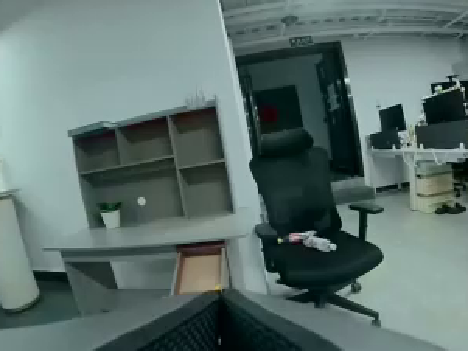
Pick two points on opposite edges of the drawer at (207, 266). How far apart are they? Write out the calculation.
Actual span: about 20.6 cm
Edge pixels: (176, 271), (226, 264)
Apparent span = sqrt((226 - 176)^2 + (271 - 264)^2) = 50 px
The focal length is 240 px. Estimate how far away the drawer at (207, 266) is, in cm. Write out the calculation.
Distance = focal length * actual span / apparent span = 240 * 20.6 / 50 = 98.9 cm
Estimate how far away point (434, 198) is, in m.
2.118
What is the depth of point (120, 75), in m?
1.292
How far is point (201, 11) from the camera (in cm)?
119.5
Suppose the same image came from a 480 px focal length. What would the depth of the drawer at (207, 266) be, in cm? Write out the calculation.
Distance = focal length * actual span / apparent span = 480 * 20.6 / 50 = 197.8 cm
